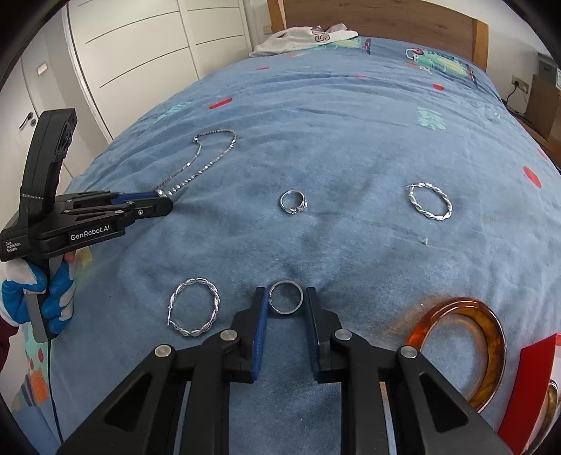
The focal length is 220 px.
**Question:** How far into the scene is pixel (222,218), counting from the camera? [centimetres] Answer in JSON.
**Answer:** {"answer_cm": 15.9}

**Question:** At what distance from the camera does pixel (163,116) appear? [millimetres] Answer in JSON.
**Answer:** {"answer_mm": 398}

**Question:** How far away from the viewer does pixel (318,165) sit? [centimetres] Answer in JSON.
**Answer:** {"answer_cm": 17.6}

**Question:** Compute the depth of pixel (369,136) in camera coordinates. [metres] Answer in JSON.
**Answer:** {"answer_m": 0.199}

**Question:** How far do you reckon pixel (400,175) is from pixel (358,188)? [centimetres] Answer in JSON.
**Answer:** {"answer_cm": 4.5}

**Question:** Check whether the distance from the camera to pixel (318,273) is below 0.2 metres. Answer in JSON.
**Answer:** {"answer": true}

